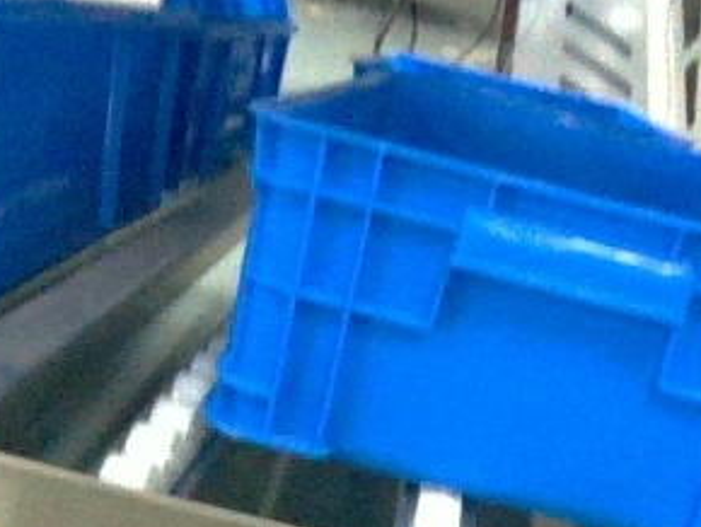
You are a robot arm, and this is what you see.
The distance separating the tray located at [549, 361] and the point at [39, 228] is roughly 13 inches.
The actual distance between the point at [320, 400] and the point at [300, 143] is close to 5 inches.
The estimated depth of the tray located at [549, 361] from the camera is 18 inches.
